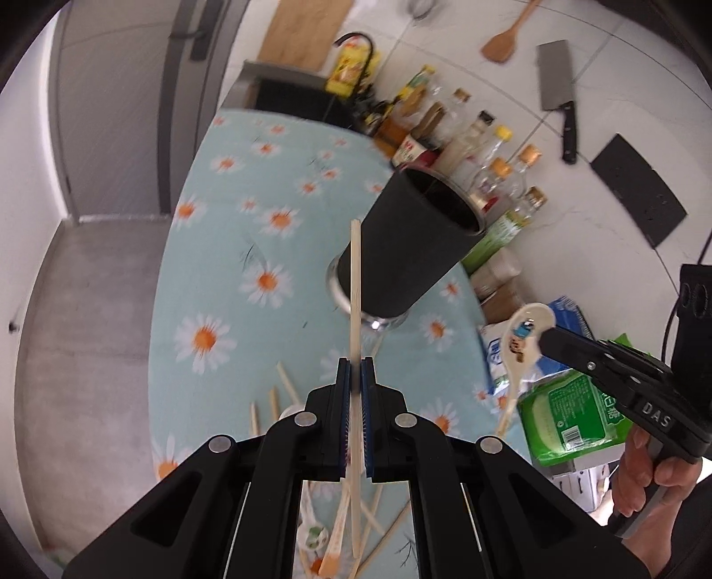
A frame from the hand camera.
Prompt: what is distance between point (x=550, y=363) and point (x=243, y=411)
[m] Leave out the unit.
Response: 0.401

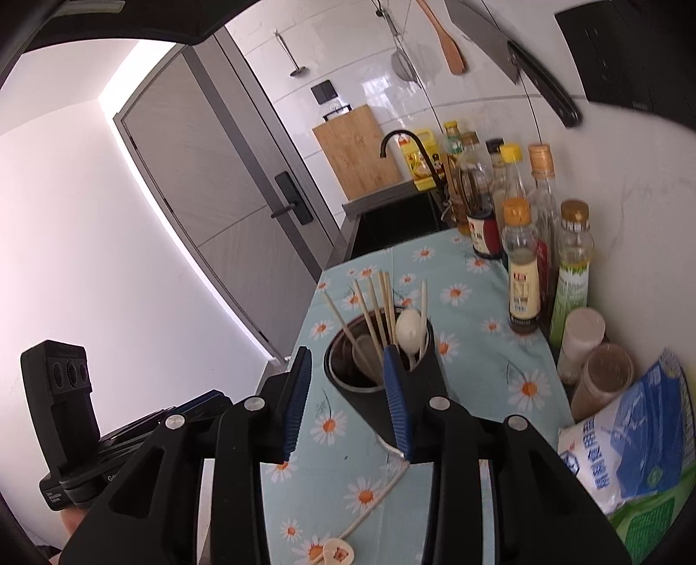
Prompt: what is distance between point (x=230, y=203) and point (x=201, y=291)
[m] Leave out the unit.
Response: 0.639

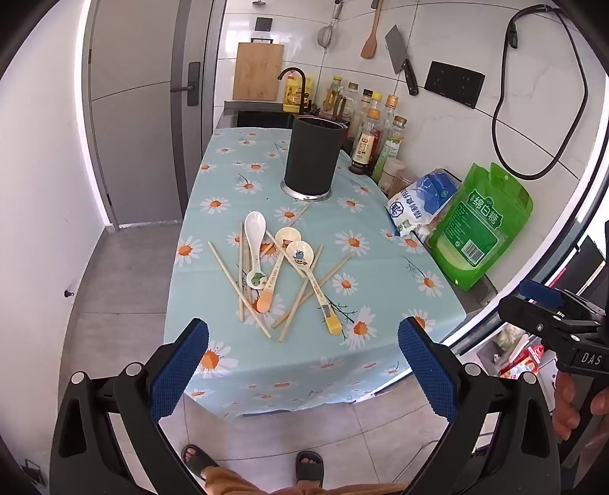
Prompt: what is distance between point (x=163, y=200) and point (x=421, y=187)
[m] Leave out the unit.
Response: 1.663

